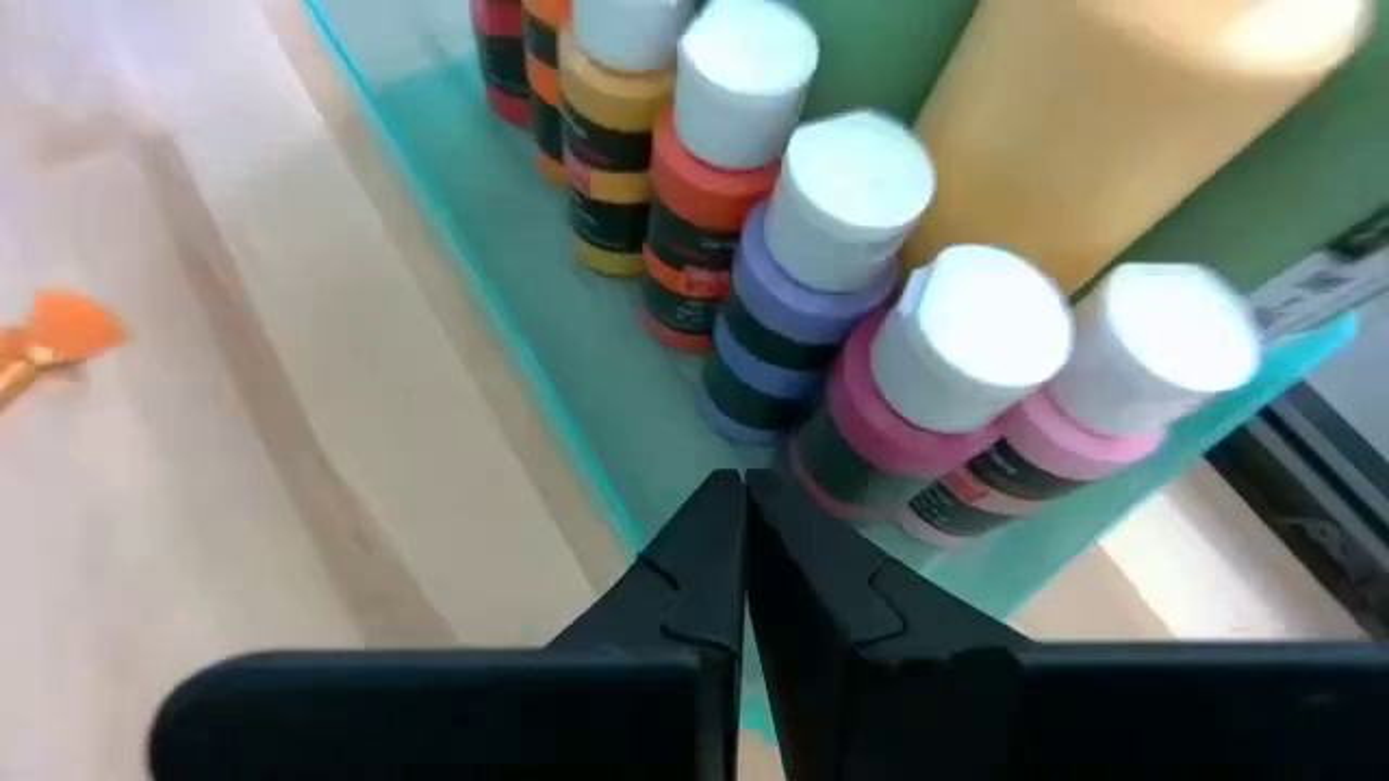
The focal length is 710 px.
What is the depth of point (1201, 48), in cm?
9.2
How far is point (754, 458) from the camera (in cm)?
20.2
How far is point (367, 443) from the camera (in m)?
0.191
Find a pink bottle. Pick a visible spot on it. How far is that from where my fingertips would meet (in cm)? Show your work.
Where the fingertips would meet: at (756, 508), depth ≈ 10.9 cm
Pink bottle: at (1164, 324), depth ≈ 11.1 cm
Ahead = object depth - fingertip depth = 11.1 - 10.9 = 0.2 cm
Right of the fingertips ≈ 6.5 cm
Down from the fingertips ≈ -2.9 cm
Straight-line distance = √(ahead² + right² + down²) = √(0.2² + 6.5² + (-2.9)²) = 7.1 cm
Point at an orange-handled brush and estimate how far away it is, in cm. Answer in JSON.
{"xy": [70, 333], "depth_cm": 19.2}
